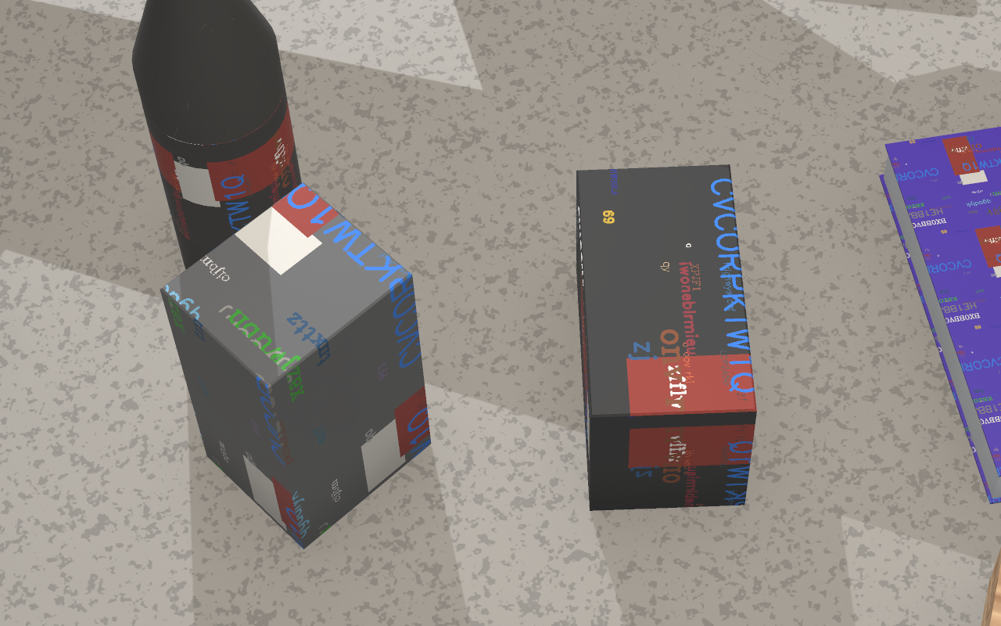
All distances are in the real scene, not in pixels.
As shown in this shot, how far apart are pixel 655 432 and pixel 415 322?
106 mm

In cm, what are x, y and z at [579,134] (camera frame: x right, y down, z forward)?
(3.8, -8.5, 102.7)

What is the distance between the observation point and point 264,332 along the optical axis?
0.813m

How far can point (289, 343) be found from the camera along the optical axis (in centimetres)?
81.0

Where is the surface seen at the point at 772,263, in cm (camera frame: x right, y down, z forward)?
(12.4, -2.3, 98.1)

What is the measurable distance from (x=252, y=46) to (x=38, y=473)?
0.214m

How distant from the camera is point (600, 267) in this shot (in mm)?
888

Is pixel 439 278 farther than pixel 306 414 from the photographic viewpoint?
Yes

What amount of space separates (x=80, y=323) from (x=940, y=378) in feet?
1.268

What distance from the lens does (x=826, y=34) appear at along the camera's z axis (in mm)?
1058

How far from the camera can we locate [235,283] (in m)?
0.826

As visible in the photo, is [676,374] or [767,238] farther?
[767,238]

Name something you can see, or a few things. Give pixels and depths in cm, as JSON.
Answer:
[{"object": "box", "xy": [663, 339], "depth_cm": 86.7}]

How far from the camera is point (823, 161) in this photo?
3.325ft

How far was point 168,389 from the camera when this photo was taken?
95.2cm

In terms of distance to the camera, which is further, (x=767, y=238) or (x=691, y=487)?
(x=767, y=238)

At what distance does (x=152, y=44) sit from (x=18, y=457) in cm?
20.1

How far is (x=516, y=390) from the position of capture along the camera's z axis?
0.946 metres
